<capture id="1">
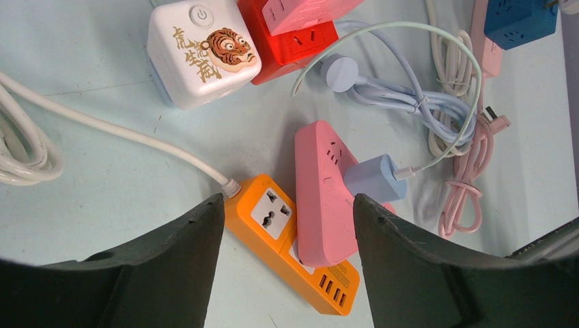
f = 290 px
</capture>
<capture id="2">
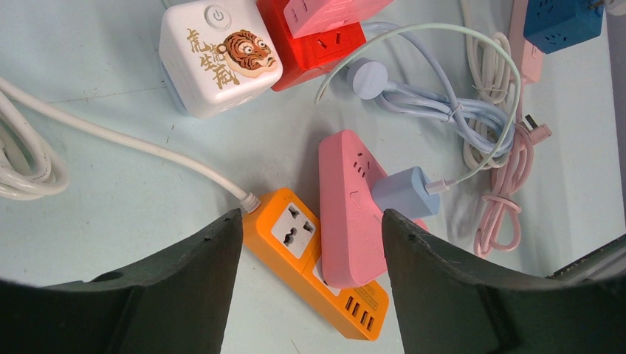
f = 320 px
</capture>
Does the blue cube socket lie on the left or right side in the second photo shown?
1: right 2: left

1

